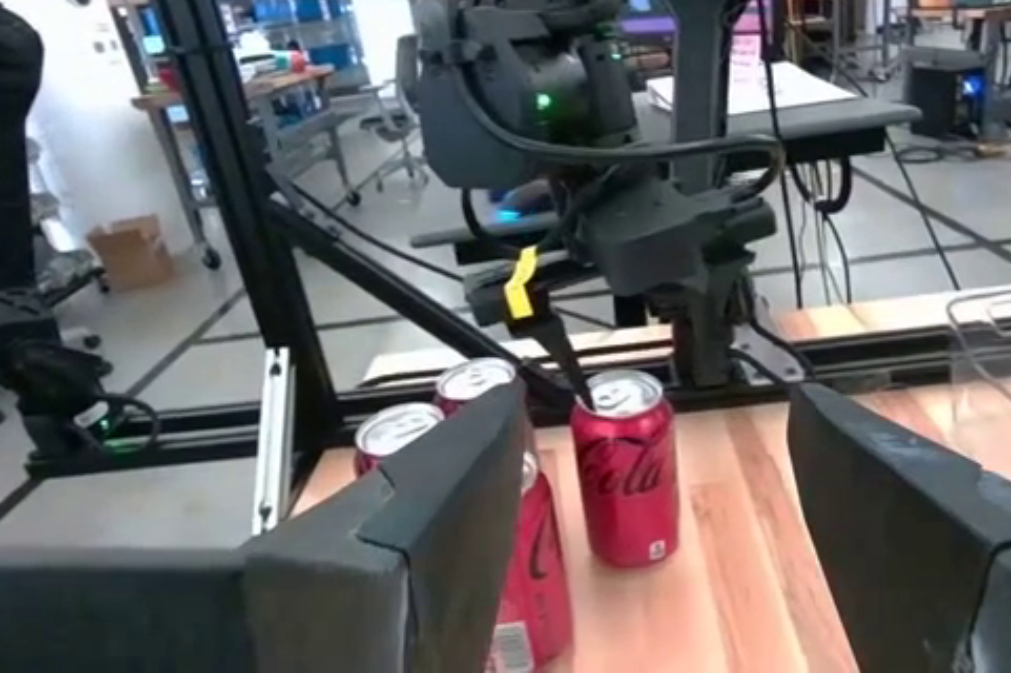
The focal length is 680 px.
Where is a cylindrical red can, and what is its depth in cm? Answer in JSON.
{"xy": [625, 467], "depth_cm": 41.7}
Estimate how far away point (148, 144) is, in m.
3.760
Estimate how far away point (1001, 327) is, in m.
0.647
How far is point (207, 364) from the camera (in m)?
2.782
